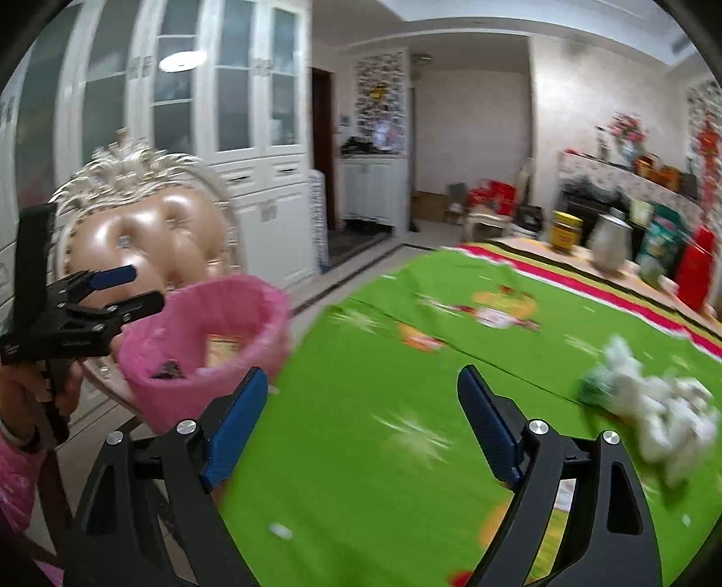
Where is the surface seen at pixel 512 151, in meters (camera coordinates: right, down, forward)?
(1.982, -1.962, 2.935)

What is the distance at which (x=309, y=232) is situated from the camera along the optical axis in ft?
6.761

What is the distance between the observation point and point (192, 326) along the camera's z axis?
39.9cm

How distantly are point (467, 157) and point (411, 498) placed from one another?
162.53 inches

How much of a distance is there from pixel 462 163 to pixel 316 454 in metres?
4.137

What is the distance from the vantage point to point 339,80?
2715 mm

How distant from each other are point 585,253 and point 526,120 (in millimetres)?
3286

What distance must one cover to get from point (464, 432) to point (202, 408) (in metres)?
0.245

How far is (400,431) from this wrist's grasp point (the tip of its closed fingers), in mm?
124

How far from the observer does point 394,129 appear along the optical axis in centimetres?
294.0

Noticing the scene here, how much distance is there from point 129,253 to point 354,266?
219.6 centimetres

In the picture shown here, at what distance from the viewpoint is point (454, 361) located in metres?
0.297

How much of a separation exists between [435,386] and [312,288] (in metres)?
1.945

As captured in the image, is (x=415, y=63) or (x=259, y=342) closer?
(x=259, y=342)

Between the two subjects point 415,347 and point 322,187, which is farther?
point 322,187

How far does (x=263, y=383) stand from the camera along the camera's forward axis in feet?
0.354

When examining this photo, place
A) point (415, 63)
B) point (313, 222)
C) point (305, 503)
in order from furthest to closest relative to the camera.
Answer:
point (415, 63) > point (313, 222) > point (305, 503)

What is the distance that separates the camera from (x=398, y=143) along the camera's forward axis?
2993mm

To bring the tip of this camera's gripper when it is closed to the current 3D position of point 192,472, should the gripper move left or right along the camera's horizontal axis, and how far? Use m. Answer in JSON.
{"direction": "left", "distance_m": 0.045}

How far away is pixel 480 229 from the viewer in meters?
2.724

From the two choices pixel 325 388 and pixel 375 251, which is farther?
pixel 375 251

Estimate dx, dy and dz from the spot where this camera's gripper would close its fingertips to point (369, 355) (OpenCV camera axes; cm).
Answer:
(0.6, 2.7, 18.1)

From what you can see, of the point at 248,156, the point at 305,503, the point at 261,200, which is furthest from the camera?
the point at 261,200

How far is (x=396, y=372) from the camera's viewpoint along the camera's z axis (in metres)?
0.285

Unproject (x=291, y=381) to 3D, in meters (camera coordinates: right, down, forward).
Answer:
(-0.075, 0.087, 0.275)

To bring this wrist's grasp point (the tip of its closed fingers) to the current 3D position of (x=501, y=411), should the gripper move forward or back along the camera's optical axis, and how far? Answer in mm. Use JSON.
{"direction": "back", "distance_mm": 50}

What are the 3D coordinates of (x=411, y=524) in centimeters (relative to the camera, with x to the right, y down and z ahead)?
(3.3, 15.7, 14.4)
